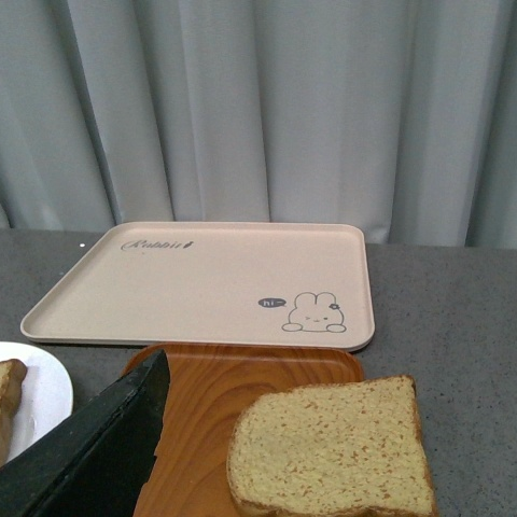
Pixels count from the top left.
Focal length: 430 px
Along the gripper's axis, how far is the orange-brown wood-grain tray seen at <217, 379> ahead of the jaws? 21.4 centimeters
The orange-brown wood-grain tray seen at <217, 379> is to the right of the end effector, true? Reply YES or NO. NO
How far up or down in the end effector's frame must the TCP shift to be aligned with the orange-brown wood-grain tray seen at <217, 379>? 22.3 centimeters down
